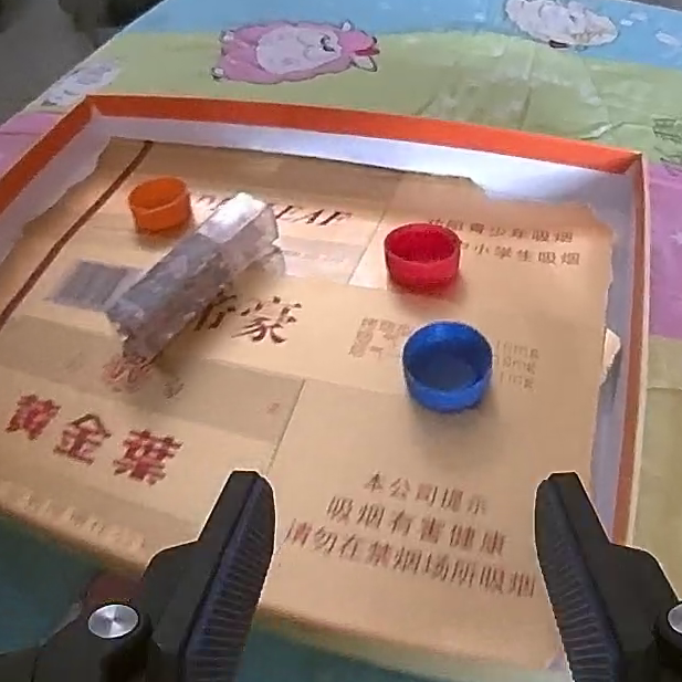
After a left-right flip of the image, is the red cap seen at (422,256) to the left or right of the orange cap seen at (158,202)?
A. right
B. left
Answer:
B.
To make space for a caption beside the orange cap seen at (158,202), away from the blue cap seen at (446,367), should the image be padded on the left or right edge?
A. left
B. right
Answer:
A.
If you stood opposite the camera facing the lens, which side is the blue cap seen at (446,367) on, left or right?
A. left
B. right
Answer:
A.
